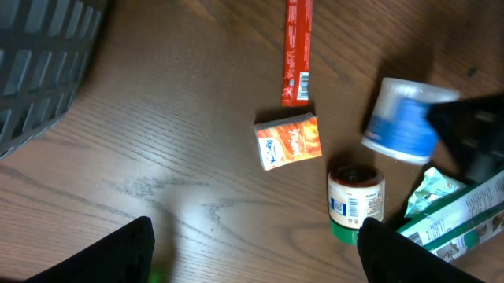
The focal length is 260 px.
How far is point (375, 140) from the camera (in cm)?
29.8
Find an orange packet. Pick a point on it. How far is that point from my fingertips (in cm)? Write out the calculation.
Where the fingertips would meet: at (251, 232), depth ≈ 9.5 cm
Orange packet: at (287, 136), depth ≈ 29.3 cm
Ahead = object depth − fingertip depth = 29.3 − 9.5 = 19.8 cm
Right of the fingertips ≈ 4.0 cm
Down from the fingertips ≈ -4.0 cm
Distance = √(ahead² + right² + down²) = √(19.8² + 4.0² + (-4.0)²) = 20.6 cm
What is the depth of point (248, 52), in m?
0.29
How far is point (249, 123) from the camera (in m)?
0.31
